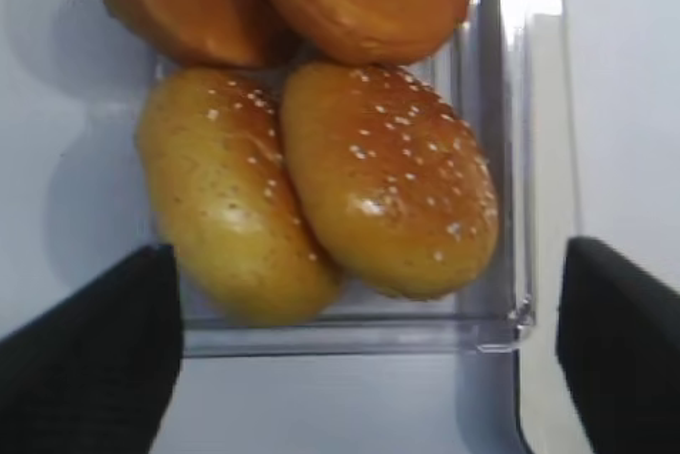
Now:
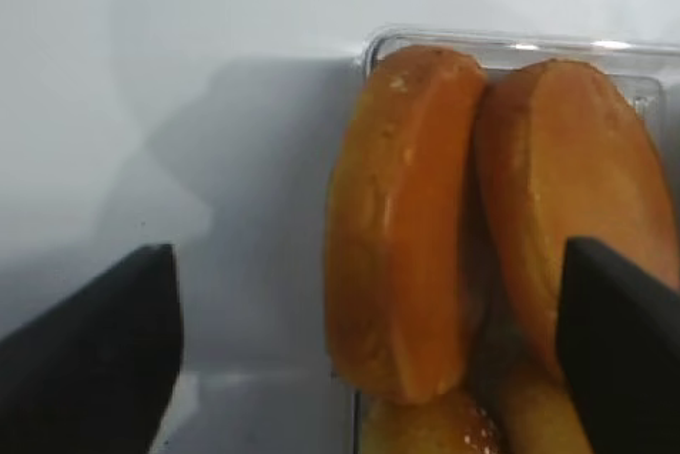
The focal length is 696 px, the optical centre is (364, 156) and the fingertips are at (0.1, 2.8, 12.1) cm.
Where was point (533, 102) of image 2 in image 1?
out of view
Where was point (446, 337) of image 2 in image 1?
[213, 6]
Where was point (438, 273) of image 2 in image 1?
out of view
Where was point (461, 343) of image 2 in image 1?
[246, 31]
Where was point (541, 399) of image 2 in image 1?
[305, 68]
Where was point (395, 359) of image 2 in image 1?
out of view
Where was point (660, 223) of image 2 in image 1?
out of view
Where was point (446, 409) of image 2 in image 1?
[224, 72]
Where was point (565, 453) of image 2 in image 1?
[310, 94]
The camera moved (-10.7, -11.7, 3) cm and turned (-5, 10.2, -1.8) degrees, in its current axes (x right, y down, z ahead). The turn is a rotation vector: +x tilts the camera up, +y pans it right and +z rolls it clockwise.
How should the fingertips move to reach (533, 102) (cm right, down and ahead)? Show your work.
Match in image 1: out of view, so can't triangulate
Depth by eye ≈ 18.5 cm
Right of the camera = (x - centre x) · depth / focal length = (533 - 364) · 18.5 / 696 = 4.5 cm
Down from the camera = (y - centre y) · depth / focal length = (102 - 156) · 18.5 / 696 = -1.4 cm
Offset = (right, down, depth) - fingertips = (4.5, -1.4, 18.5) - (0.1, 2.8, 12.1) = (4.4, -4.2, 6.4) cm
Between the fingers? no
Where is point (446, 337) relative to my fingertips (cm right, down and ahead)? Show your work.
Match in image 1: (213, 6)
Lens distortion: small
With the camera's turn undone = (213, 6) rotated by (5, -10.2, 1.8) degrees = (77, -77)
Shift in y = -77 - 337 = -414 px
Pixels from centre = -77 - 156 = -233 px
Depth = (focal length · move down - pixels from centre · move ahead) / shift = (696 · (-11.7) - (-233) · 3) / (-414) = (-8143.2 - (-699)) / (-414) = -7444.2 / (-414) = 18.0 cm
Right of the camera = (x - centre x) · depth / focal length = (446 - 364) · 18.0 / 696 = 2.1 cm
Down from the camera = (y - centre y) · depth / focal length = (337 - 156) · 18.0 / 696 = 4.7 cm
Offset = (right, down, depth) - fingertips = (2.1, 4.7, 18.0) - (0.1, 2.8, 12.1) = (2.0, 1.9, 5.9) cm
Between the fingers? no
